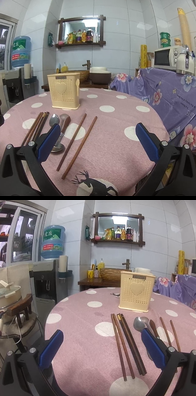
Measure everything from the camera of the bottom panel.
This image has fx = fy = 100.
1. How far does the cream utensil holder at (136,292) lie from the point of view of this shot? Give it in millimeters.
~364mm
2. Distance, the cream utensil holder at (136,292) to the point at (92,373)? Give it in millimeters.
~323mm
3. So how far away from us is the point at (120,307) in this picture? Give it in millimeters.
~409mm
4. Report the point-to-point distance between the point at (54,297) and the point at (111,308). Give it in millimeters.
~750mm
5. Please estimate how far the point at (88,305) lies from the point at (81,272). Give it in millimeters.
~793mm
